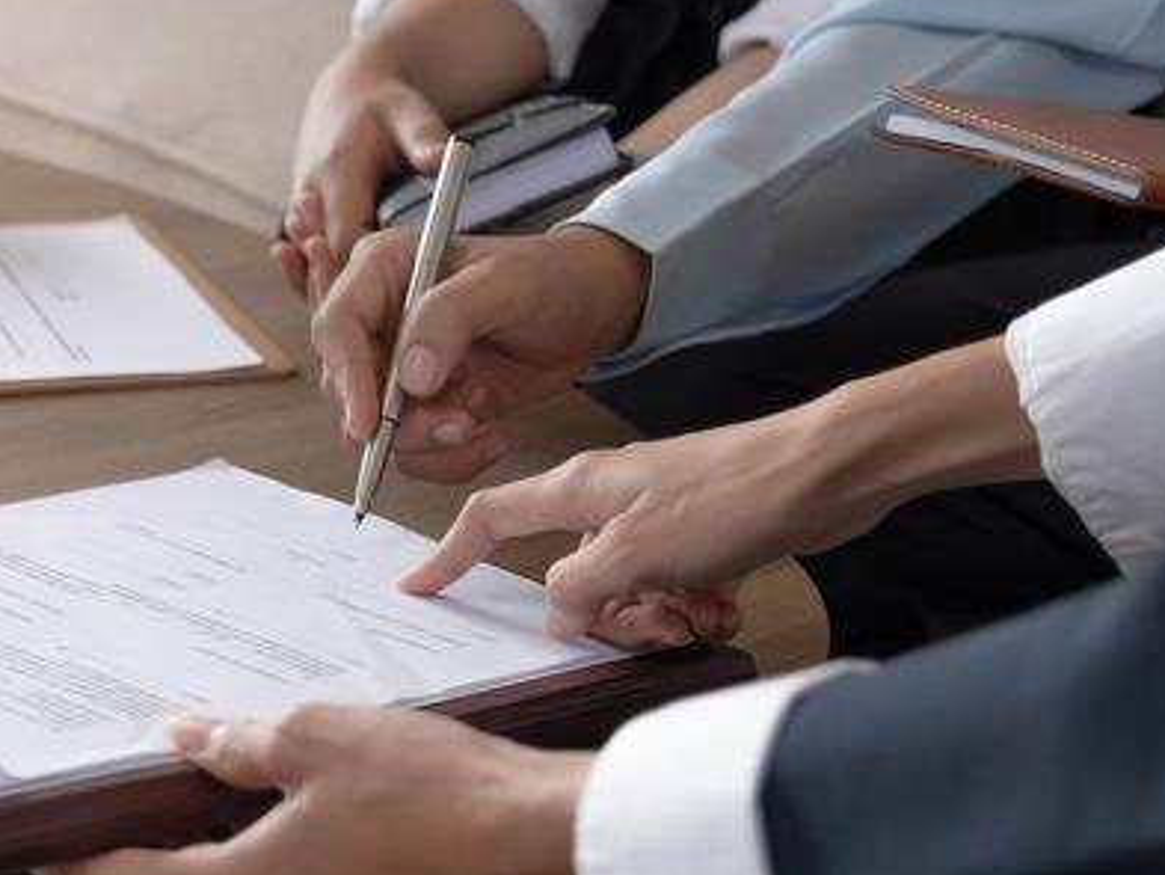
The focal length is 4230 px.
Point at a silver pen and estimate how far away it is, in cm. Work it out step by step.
Location: (416, 289)
Opposite edges: (357, 520), (460, 140)
Apparent span = √((460 - 357)² + (520 - 140)²) = 394 px
Physical span ≈ 14.5 cm
Distance = focal length · physical span / apparent span = 4230 · 14.5 / 394 = 155.7 cm
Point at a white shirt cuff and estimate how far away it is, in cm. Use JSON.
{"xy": [1163, 395], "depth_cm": 132.9}
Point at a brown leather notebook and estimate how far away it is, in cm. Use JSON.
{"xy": [1098, 152], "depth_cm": 147.2}
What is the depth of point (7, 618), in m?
1.342
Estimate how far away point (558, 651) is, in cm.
135.9
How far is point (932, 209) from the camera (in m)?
1.833
